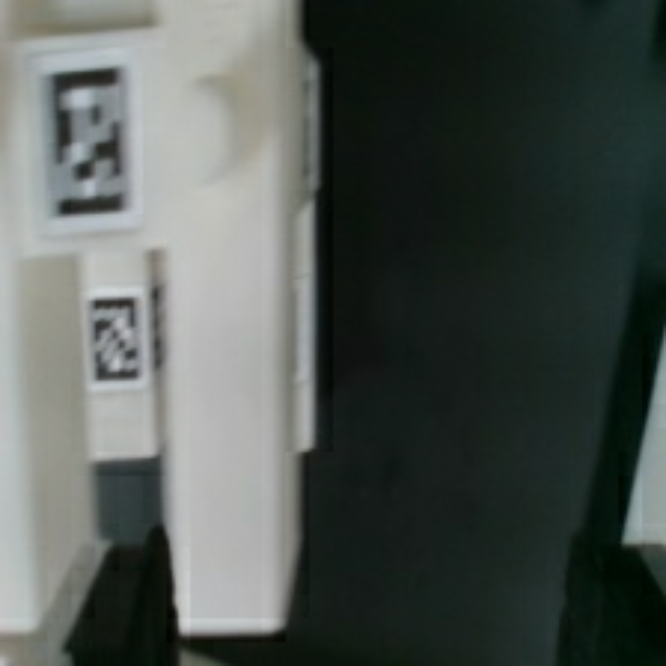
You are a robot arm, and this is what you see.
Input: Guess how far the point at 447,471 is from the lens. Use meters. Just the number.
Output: 0.238
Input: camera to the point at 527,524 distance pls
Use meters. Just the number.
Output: 0.240
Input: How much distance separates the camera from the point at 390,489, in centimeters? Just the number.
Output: 24.0
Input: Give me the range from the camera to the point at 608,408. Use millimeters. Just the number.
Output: 231
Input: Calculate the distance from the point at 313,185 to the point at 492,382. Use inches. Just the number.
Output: 4.0
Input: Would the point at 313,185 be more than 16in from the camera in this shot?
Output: No.
